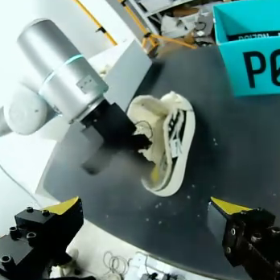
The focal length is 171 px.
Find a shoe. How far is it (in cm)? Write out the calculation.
Position in the image: (170, 145)
Endpoints: (158, 98), (176, 192)
Size in the image = √((176 - 158)² + (192 - 98)²) = 96 px
Real size ≈ 19.5 cm
Distance = focal length × real size / size in the image = 171 × 19.5 / 96 = 34.7 cm
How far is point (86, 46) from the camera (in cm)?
173.1
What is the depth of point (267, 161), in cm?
26.3
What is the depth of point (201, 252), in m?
0.250
